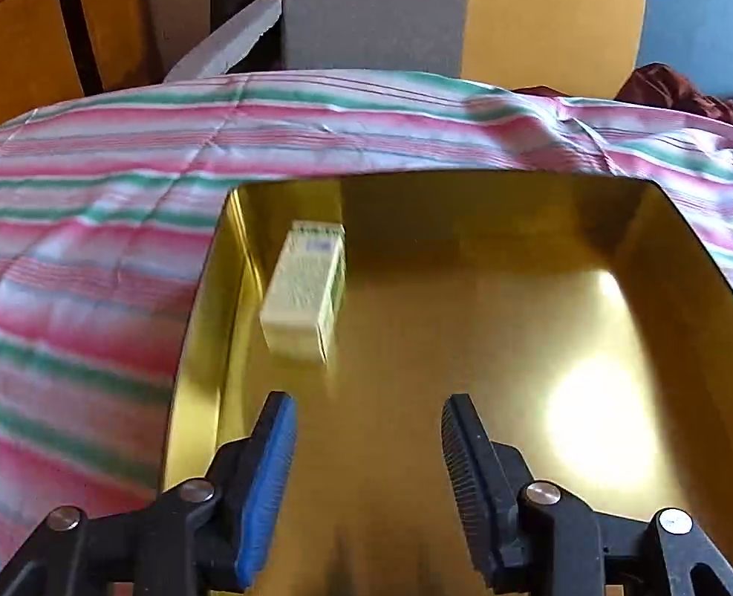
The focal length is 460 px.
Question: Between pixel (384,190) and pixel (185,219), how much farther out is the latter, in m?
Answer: 0.049 m

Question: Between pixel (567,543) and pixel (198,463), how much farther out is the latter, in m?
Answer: 0.112 m

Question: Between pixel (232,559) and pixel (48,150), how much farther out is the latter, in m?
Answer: 0.338 m

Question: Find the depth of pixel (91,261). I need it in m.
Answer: 0.290 m

